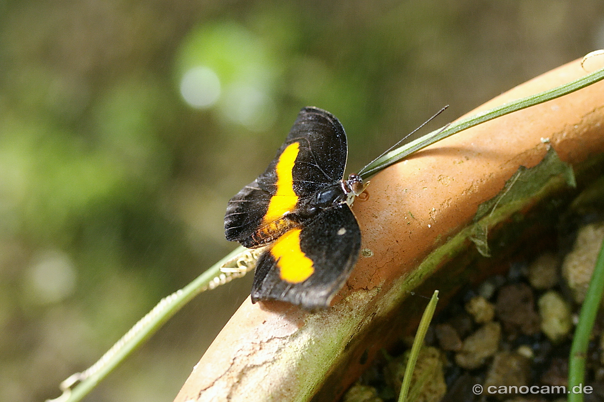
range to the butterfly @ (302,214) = 17.3 centimeters.
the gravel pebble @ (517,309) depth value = 18.0 centimeters.
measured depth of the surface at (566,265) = 17.7 centimeters.
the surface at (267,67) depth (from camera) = 26.9 centimeters.
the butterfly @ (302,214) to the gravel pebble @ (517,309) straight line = 6.3 centimeters.
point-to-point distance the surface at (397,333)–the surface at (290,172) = 5.1 centimeters.
